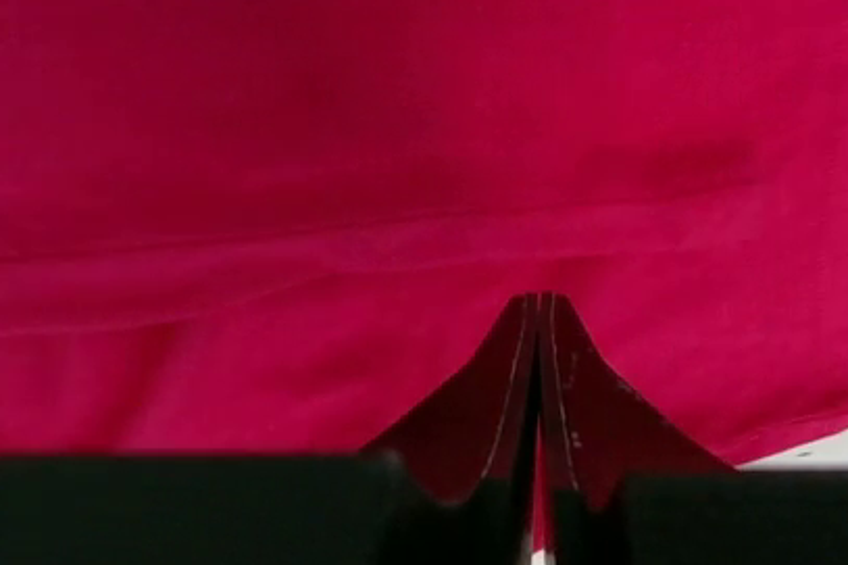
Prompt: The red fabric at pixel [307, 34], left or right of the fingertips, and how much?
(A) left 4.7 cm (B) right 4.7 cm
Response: A

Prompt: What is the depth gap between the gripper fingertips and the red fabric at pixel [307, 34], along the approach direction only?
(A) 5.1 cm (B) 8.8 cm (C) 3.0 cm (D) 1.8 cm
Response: A

